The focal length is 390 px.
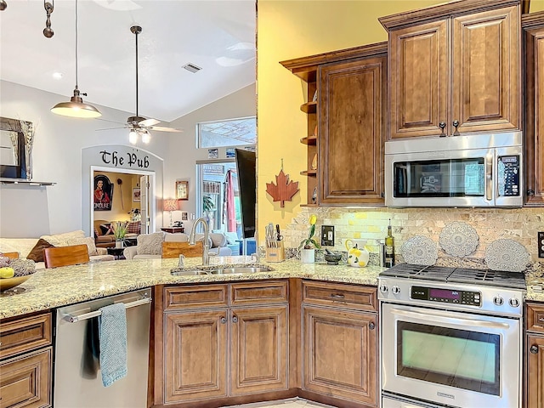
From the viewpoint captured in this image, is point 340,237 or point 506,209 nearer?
point 506,209

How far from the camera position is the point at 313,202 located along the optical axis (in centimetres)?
336

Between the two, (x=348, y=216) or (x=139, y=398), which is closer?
(x=139, y=398)

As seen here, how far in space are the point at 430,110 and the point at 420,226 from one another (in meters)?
0.89

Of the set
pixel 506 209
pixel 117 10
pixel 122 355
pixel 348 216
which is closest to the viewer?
pixel 122 355

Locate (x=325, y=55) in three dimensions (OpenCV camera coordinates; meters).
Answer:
(0.41, -1.14, 3.03)

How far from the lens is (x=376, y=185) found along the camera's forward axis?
9.38 feet

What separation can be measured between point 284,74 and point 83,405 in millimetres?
2885

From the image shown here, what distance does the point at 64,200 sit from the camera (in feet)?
23.1

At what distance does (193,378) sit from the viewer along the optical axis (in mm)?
2605

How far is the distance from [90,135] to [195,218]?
9.69 ft

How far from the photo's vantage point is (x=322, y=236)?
11.1 feet

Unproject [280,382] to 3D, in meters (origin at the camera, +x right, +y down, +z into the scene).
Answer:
(0.06, 1.26, 2.77)

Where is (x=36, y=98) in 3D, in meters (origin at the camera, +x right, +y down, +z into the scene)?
(-3.94, -1.77, 6.59)

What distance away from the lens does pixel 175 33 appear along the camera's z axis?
5.79m

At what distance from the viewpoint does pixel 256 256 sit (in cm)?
346

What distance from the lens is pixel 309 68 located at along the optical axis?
3160 mm

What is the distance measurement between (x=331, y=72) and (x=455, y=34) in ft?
2.90

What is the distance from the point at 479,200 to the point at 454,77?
0.81 meters

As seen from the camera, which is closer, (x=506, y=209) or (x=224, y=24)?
(x=506, y=209)

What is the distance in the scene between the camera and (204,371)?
262 centimetres

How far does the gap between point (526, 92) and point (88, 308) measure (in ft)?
9.38

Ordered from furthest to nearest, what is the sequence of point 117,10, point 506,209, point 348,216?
point 117,10
point 348,216
point 506,209
